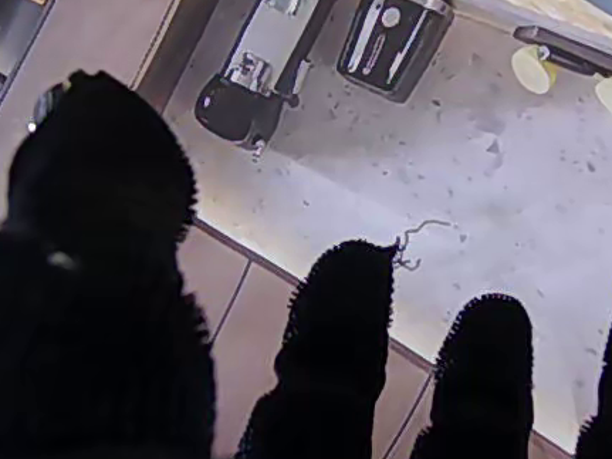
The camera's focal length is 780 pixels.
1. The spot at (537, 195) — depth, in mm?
654 mm.
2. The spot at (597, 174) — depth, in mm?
631 mm.
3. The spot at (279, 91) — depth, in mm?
802 mm.
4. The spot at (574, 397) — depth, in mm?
612 mm.
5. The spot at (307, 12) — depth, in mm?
800 mm.
